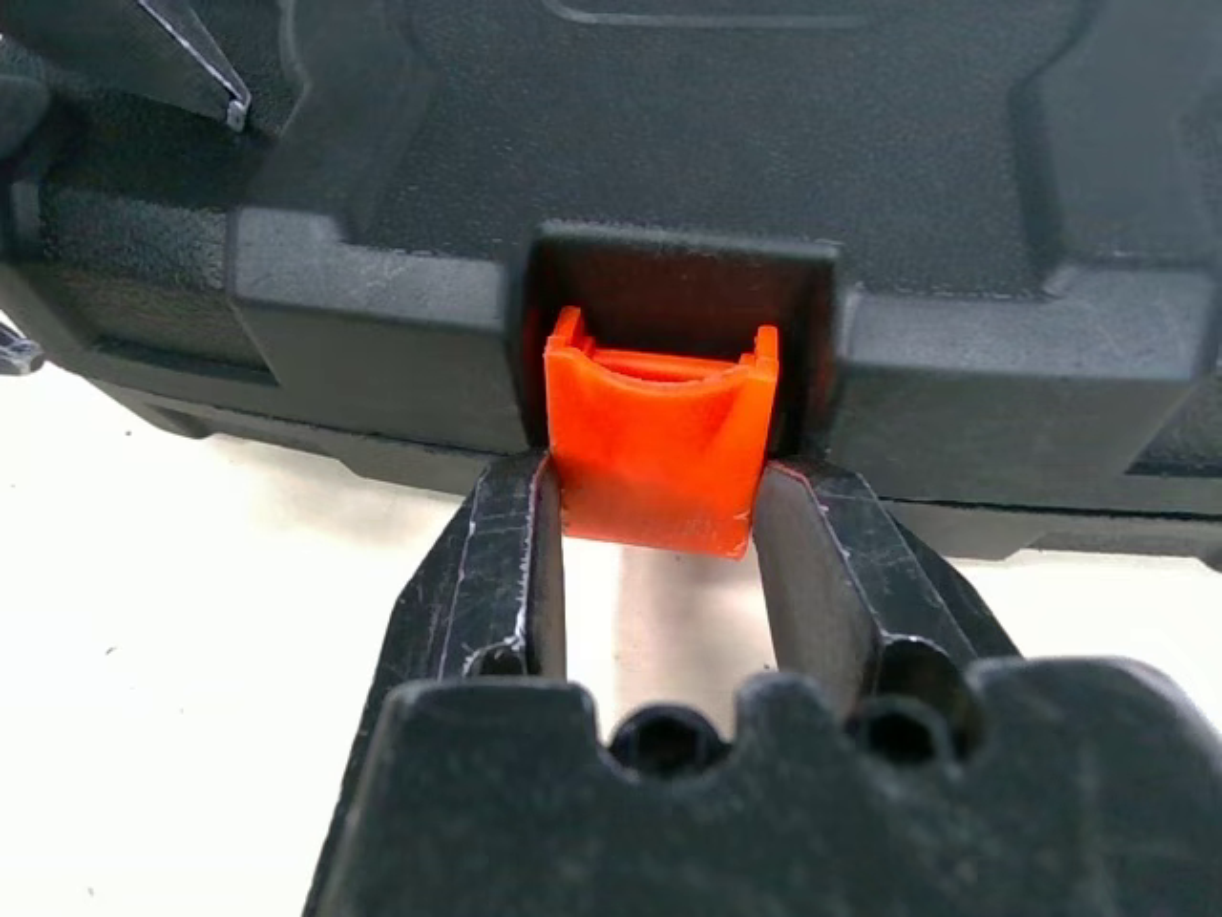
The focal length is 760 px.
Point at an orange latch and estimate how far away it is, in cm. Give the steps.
Position in the image: (659, 434)
Edges: (548, 421), (766, 443)
Apparent size = sqrt((766 - 548)**2 + (443 - 421)**2) = 219 px
Actual size ~ 2.9 cm
Distance from the camera = focal length * actual size / apparent size = 760 * 2.9 / 219 = 10.1 cm
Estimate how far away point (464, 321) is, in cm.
8.9
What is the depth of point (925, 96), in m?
0.097
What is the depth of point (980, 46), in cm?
10.1
